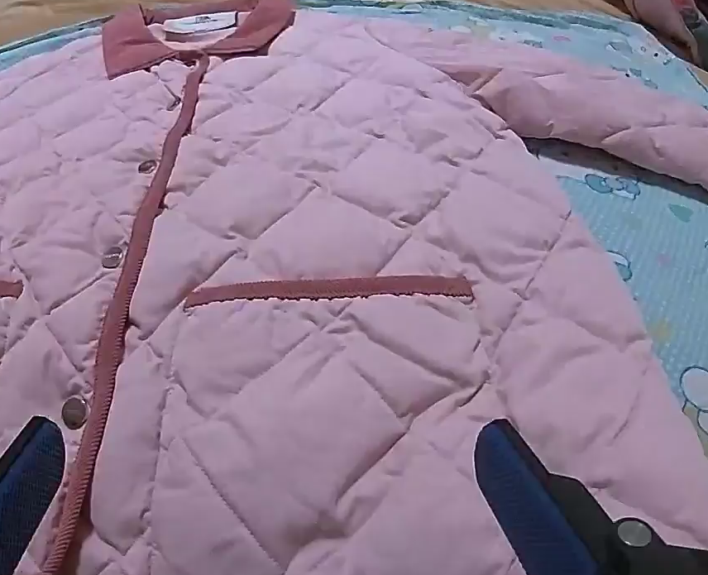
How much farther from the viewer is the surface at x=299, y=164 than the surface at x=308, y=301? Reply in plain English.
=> That's about 0.085 m.
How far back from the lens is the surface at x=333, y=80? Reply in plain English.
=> Approximately 0.416 m.
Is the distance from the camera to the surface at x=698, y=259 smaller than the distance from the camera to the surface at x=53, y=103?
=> Yes.
